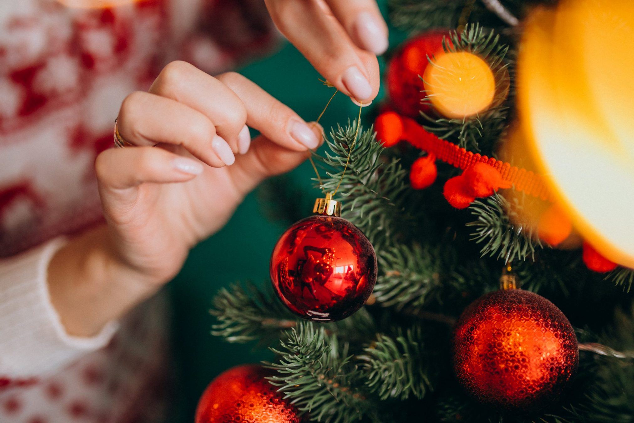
<question>Is the red glass ornament ball @ column 514, row 350 located more distant from the camera compared to the gold hanging thread @ column 349, row 151?
(a) Yes
(b) No</question>
<answer>(b) No</answer>
<question>Is the spot at pixel column 622, row 64 located more distant from the camera compared to the spot at pixel column 453, row 279?
(a) Yes
(b) No</question>
<answer>(b) No</answer>
<question>Is the camera more than 39cm away from the spot at pixel column 537, row 200?
(a) Yes
(b) No</question>
<answer>(b) No</answer>
<question>How far from the camera would you say the spot at pixel column 312, row 287 is?
(a) 23cm
(b) 39cm</question>
<answer>(a) 23cm</answer>
